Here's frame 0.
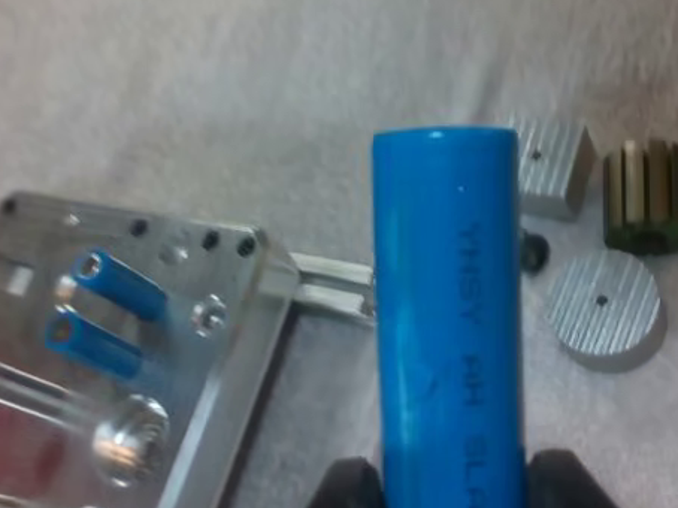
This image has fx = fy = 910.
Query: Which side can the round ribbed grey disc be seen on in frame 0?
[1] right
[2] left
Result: 1
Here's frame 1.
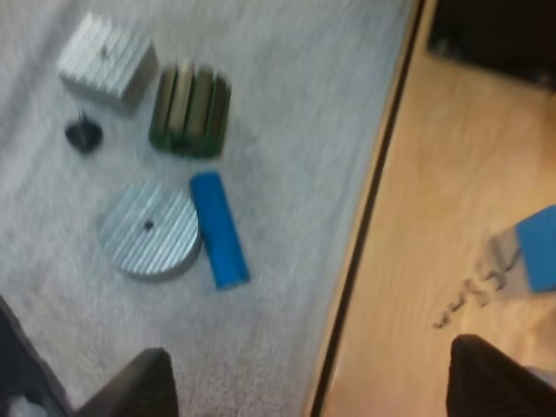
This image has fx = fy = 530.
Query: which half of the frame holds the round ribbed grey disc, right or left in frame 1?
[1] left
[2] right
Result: 1
